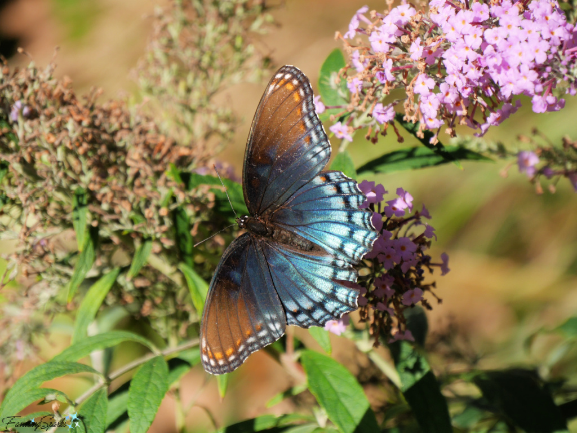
What's the length of the vector from the green leaf at (x=417, y=159) to the butterfly bush flower at (x=395, y=262) (cm)? Digits only.
3

How long is the butterfly at (x=285, y=234) at its longest point (cm)? Digits only.
8

